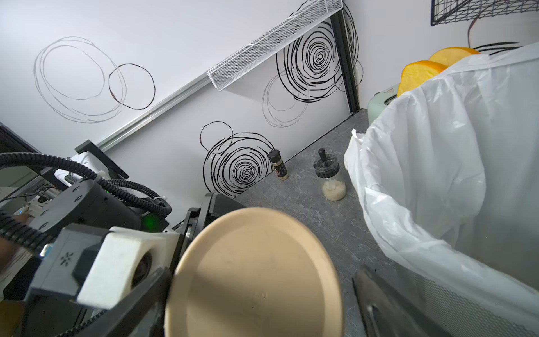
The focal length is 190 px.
(1) Would pulling the white plastic bag at (442, 163) to the left bring it closer to the centre of the photo?
Solution: yes
(2) If a loop walks image rows from top to bottom, which of the jar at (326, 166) or the tan lid does it hit first?
Solution: the jar
(3) Would the white plastic bag at (442, 163) be cut away before the middle if you cropped the photo bit by bit from its left side?
Solution: no
(4) Once the picture is rotated 180 degrees, which would have the smaller top-origin y pixel value, the tan lid or the jar?
Solution: the tan lid
